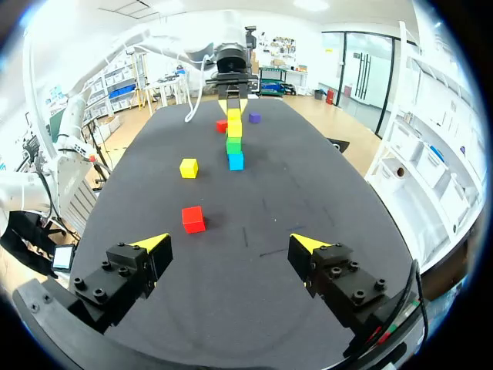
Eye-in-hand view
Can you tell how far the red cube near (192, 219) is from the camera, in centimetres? Looks like 23.2 centimetres.
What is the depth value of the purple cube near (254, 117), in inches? I'd estimate 21.3 inches.
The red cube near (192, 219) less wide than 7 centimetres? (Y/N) Y.
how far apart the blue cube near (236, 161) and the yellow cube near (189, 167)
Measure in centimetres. Around 10.2 centimetres, point to point.
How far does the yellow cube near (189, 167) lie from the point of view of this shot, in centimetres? Roughly 32.4 centimetres.
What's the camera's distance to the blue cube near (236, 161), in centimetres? Maybe 35.0 centimetres.
